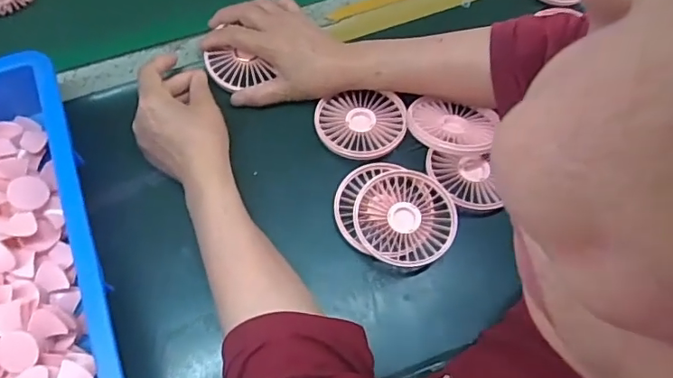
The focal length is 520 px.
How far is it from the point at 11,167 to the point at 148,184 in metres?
0.116

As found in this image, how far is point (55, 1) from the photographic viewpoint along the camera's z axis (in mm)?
572

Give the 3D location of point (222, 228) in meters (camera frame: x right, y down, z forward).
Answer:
(-0.091, 0.032, 0.412)

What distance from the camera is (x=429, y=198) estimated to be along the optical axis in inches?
19.01

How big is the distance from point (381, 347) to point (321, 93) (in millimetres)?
242

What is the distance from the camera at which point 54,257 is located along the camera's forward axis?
0.423 m

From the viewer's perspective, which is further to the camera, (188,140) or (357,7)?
(357,7)

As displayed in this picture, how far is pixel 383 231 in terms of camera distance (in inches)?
18.52

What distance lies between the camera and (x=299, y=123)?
1.690 ft

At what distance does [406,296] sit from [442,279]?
0.119 feet

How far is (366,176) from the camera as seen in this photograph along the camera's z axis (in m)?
0.497

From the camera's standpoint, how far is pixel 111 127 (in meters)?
0.492

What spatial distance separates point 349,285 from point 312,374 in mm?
119

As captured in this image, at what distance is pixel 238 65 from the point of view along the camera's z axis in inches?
20.46

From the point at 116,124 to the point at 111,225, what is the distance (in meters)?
0.104

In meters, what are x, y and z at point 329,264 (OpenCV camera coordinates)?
(-0.007, 0.069, 0.475)

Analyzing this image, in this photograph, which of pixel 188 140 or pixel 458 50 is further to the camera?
pixel 458 50

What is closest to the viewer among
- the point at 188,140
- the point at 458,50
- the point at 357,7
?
the point at 188,140

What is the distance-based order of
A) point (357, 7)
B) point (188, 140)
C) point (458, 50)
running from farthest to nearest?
point (357, 7) → point (458, 50) → point (188, 140)

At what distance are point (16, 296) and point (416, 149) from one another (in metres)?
0.371

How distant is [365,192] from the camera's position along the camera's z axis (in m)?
0.482

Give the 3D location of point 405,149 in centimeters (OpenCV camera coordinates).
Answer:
(6.7, -3.9, 51.5)
